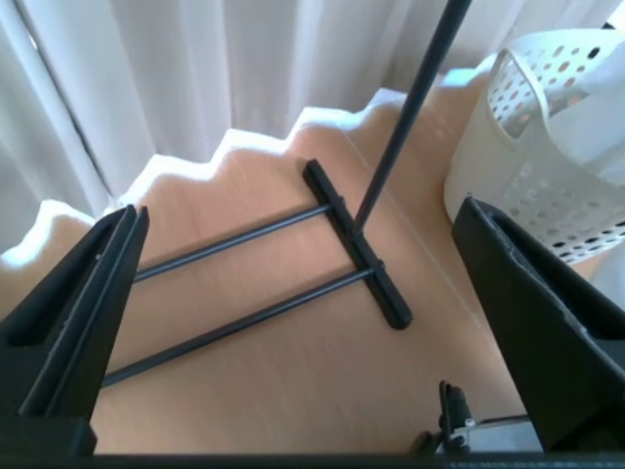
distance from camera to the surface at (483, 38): 111.2 cm.
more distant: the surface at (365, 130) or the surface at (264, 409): The surface at (365, 130).
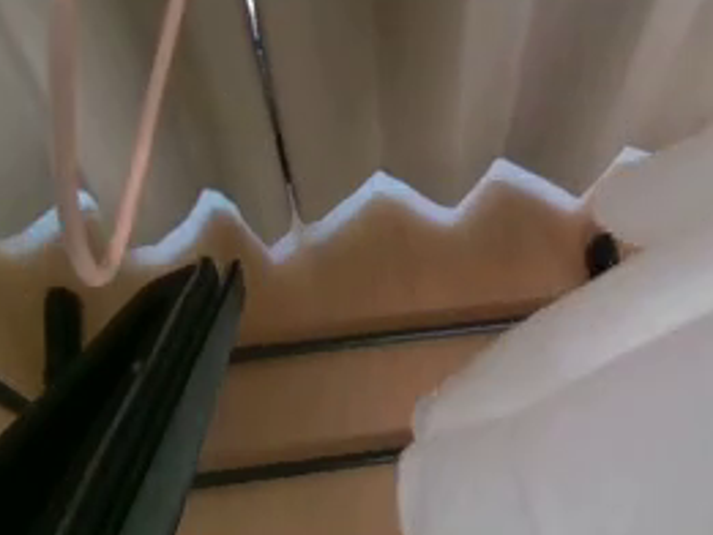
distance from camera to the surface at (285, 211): 126.5 cm.
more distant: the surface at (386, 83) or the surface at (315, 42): The surface at (386, 83).
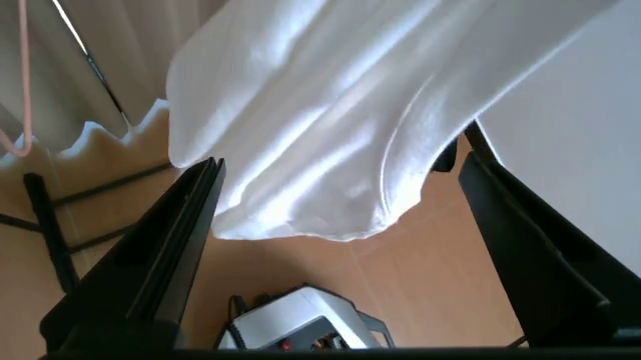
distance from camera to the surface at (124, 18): 81.3 cm.
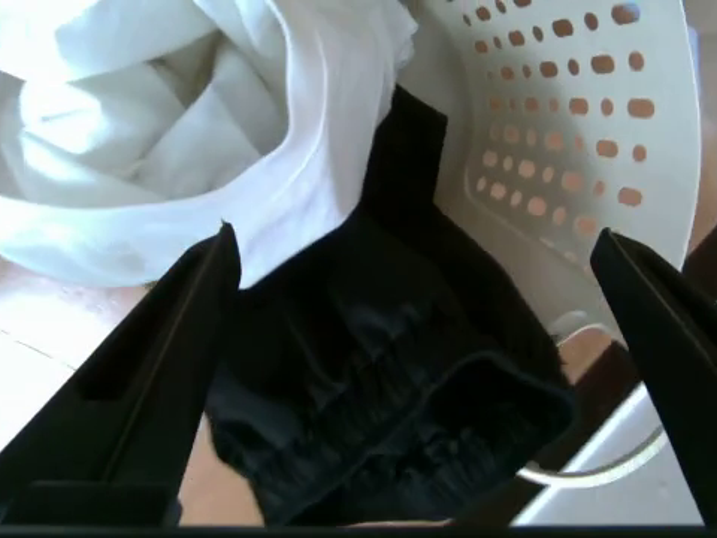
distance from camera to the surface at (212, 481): 68.4 cm.
